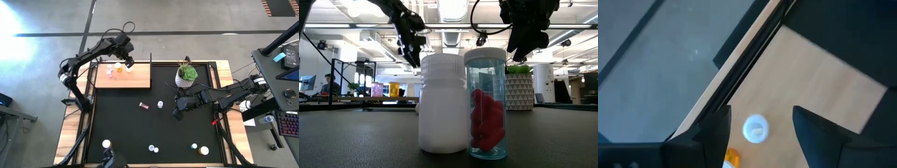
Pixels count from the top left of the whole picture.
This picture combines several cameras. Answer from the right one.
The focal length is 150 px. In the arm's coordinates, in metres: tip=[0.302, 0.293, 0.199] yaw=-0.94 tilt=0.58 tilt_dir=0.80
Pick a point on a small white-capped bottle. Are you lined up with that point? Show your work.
Small white-capped bottle: at (755, 128)
Where the gripper would land: (764, 115)
Error right in the image ~ -0.011 m
Error up in the image ~ -0.017 m
Image right, in the arm's axes = (cos(yaw), sin(yaw)) = (cos(-0.94), sin(-0.94)) = (0.590, -0.808)
Image up, in the arm's axes = (-sin(yaw), cos(yaw)) = (0.808, 0.590)
Move = error right * image right + error up * image up = -0.011 * (0.590, -0.808) + (-0.017) * (0.808, 0.590) = (-0.020, -0.001) m
Target = tip + move = (0.302, 0.293) + (-0.020, -0.001) = (0.282, 0.292) m
Distance to move = sqrt((-0.020)**2 + (-0.001)**2) = 0.02002 m
Lined up (within 0.02 m)? 0.02002 >= 0.02, so no
